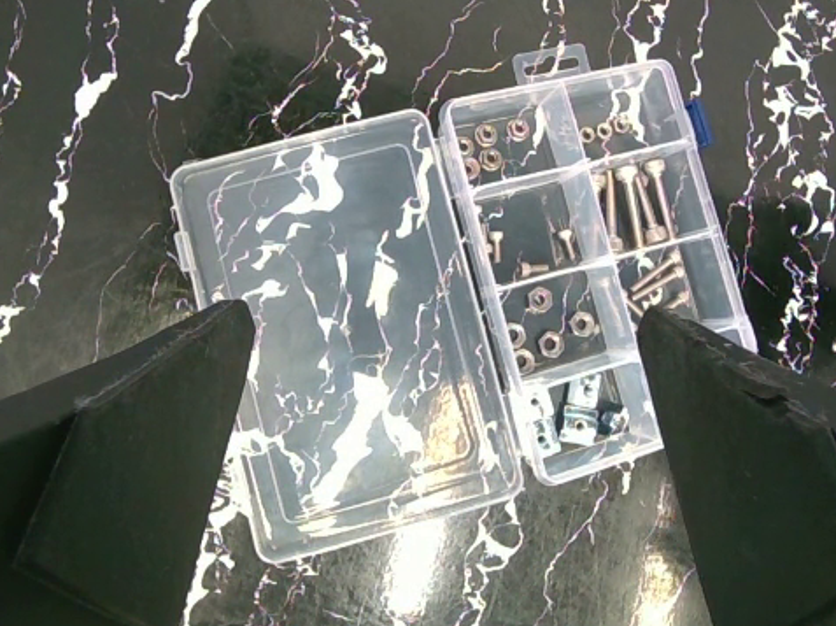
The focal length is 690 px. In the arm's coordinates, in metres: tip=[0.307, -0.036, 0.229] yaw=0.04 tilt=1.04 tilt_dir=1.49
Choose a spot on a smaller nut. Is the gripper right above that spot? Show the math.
Smaller nut: pixel (551, 344)
Where the gripper would land: (368, 339)
Error right in the image ≈ 0.100 m
Error up in the image ≈ -0.001 m
Image right, in the arm's axes = (cos(yaw), sin(yaw)) = (cos(0.04), sin(0.04)) = (0.999, 0.040)
Image up, in the arm's axes = (-sin(yaw), cos(yaw)) = (-0.040, 0.999)
Move = error right * image right + error up * image up = 0.100 * (0.999, 0.040) + (-0.001) * (-0.040, 0.999) = (0.100, 0.003) m
Goal = tip + move = (0.307, -0.036) + (0.100, 0.003) = (0.407, -0.033) m
Distance to move = sqrt(0.100^2 + 0.003^2) = 0.100 m
Lined up (within 0.02 m)? 0.100 >= 0.02, so no
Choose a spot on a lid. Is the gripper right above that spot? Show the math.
Lid: pixel (372, 411)
Where the gripper would land: (368, 339)
Error right in the image ≈ 0.004 m
Error up in the image ≈ -0.036 m
Image right, in the arm's axes = (cos(yaw), sin(yaw)) = (cos(0.04), sin(0.04)) = (0.999, 0.040)
Image up, in the arm's axes = (-sin(yaw), cos(yaw)) = (-0.040, 0.999)
Move = error right * image right + error up * image up = 0.004 * (0.999, 0.040) + (-0.036) * (-0.040, 0.999) = (0.005, -0.036) m
Goal = tip + move = (0.307, -0.036) + (0.005, -0.036) = (0.312, -0.072) m
Distance to move = sqrt(0.005^2 + (-0.036)^2) = 0.036 m
Lined up (within 0.02 m)? 0.036 >= 0.02, so no
